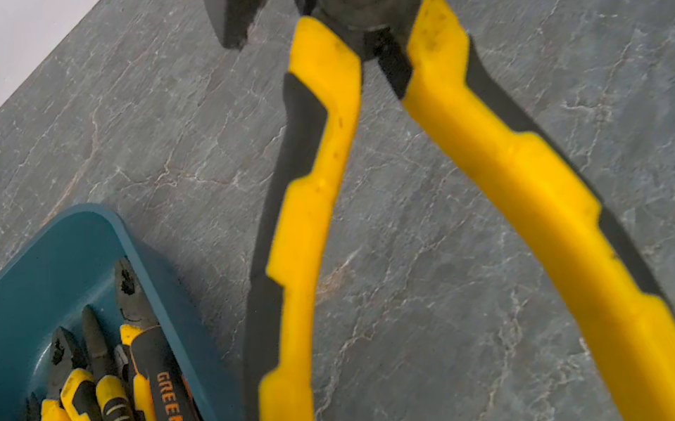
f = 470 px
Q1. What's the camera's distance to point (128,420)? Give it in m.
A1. About 0.226 metres.

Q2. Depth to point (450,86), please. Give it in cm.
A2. About 8.8 centimetres.

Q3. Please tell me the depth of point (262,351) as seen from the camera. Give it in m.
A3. About 0.072 metres.

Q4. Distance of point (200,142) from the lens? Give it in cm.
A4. About 34.6 centimetres.

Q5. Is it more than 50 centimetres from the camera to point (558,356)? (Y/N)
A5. N.

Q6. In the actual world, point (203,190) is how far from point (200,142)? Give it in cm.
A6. About 4.0 centimetres.

